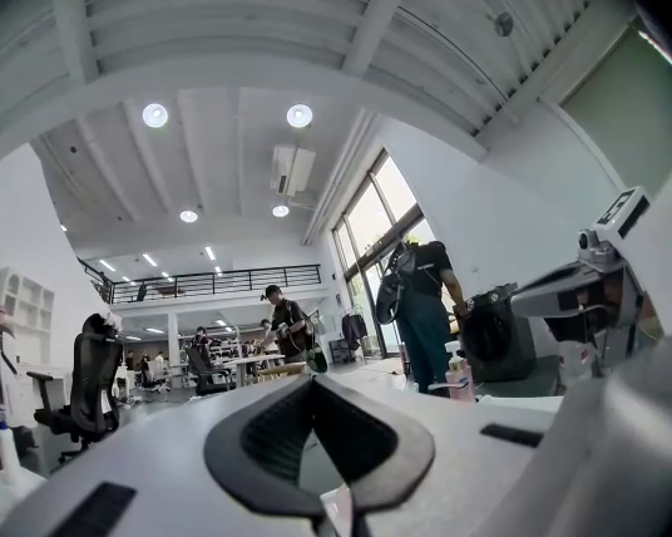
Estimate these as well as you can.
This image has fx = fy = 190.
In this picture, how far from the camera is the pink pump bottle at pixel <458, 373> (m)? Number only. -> 0.39
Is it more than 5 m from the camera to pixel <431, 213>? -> No
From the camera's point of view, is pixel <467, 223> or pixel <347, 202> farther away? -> pixel <347, 202>
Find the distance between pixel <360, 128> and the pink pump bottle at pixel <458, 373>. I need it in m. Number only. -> 4.94
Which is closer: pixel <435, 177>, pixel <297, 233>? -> pixel <435, 177>
